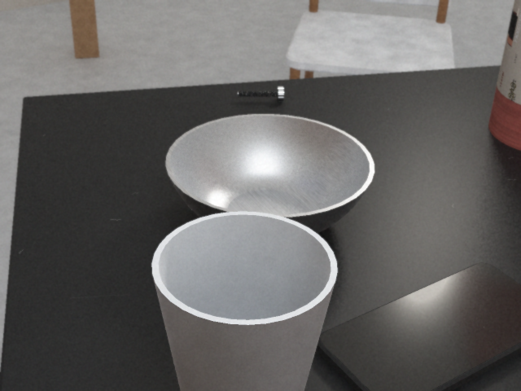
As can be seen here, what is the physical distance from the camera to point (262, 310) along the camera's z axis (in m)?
0.41

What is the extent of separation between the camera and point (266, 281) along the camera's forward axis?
1.307ft

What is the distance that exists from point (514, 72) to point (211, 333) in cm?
41.8

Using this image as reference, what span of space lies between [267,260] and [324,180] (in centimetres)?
18.6

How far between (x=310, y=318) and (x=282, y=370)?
30 mm

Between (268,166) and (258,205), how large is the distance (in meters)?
0.04

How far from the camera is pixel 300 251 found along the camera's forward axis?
0.38 metres

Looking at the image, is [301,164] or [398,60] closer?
[301,164]

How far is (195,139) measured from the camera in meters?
0.56

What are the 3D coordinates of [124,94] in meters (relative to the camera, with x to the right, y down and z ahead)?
(-0.130, -0.096, 0.722)

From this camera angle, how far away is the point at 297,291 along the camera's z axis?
0.39 meters

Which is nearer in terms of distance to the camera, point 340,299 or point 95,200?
point 340,299

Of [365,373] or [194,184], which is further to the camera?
[194,184]

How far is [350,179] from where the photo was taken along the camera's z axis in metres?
0.55

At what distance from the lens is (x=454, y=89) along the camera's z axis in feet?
2.48

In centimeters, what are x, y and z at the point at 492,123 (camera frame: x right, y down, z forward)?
(20.7, -6.4, 67.2)

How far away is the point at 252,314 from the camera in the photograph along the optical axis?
1.340 feet
